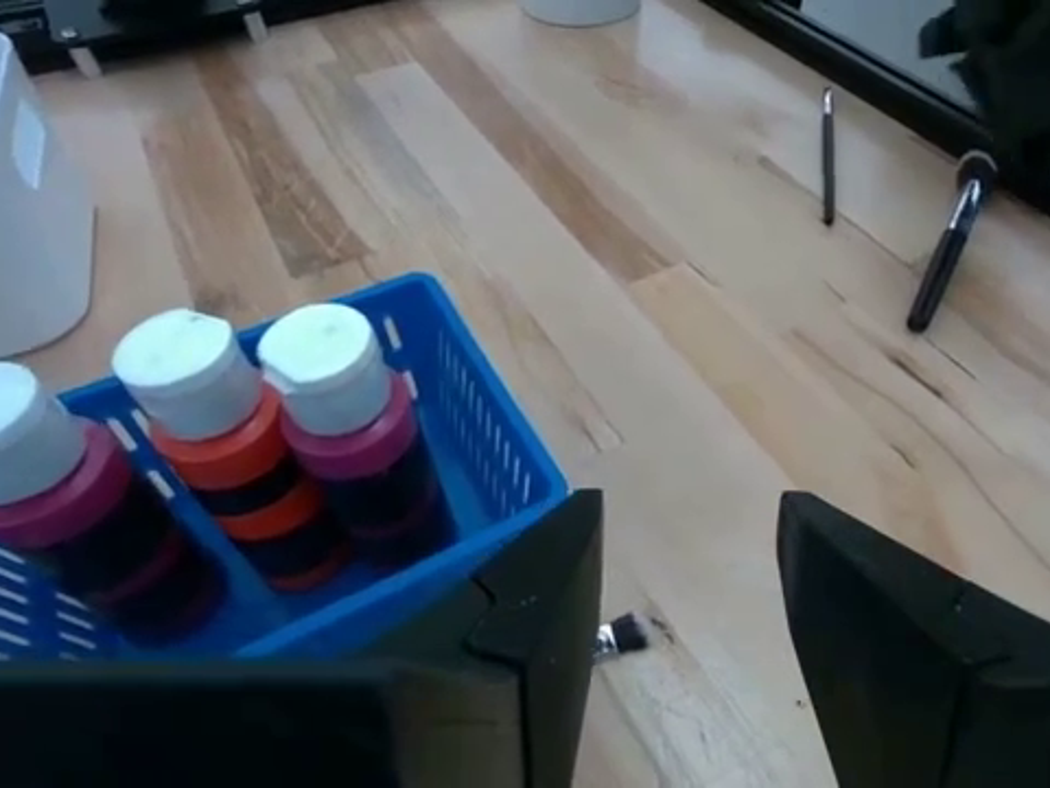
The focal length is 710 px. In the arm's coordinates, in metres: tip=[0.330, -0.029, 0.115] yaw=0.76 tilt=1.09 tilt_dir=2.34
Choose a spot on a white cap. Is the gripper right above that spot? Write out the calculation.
White cap: at (5, 438)
Going straight down, the gripper lands at: (667, 760)
Gap right in the picture ≈ -0.148 m
Gap up in the picture ≈ 0.037 m
Picture right, in the arm's axes = (cos(yaw), sin(yaw)) = (cos(0.76), sin(0.76)) = (0.725, 0.689)
Picture up, in the arm's axes = (-sin(yaw), cos(yaw)) = (-0.689, 0.725)
Move = gap right × picture right + gap up × picture up = -0.148 × (0.725, 0.689) + 0.037 × (-0.689, 0.725) = (-0.133, -0.075) m
New position = tip + move = (0.330, -0.029) + (-0.133, -0.075) = (0.197, -0.104) m
Length of the move = √((-0.133)² + (-0.075)²) = 0.153 m
Lined up (within 0.02 m)? 0.153 ≥ 0.02, so no
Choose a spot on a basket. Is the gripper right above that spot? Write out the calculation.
Basket: at (1, 620)
Going straight down, the gripper lands at: (667, 760)
Gap right in the picture ≈ -0.177 m
Gap up in the picture ≈ 0.020 m
Picture right, in the arm's axes = (cos(yaw), sin(yaw)) = (cos(0.76), sin(0.76)) = (0.725, 0.689)
Picture up, in the arm's axes = (-sin(yaw), cos(yaw)) = (-0.689, 0.725)
Move = gap right × picture right + gap up × picture up = -0.177 × (0.725, 0.689) + 0.020 × (-0.689, 0.725) = (-0.142, -0.107) m
New position = tip + move = (0.330, -0.029) + (-0.142, -0.107) = (0.188, -0.136) m
Length of the move = √((-0.142)² + (-0.107)²) = 0.178 m
Lined up (within 0.02 m)? 0.178 ≥ 0.02, so no
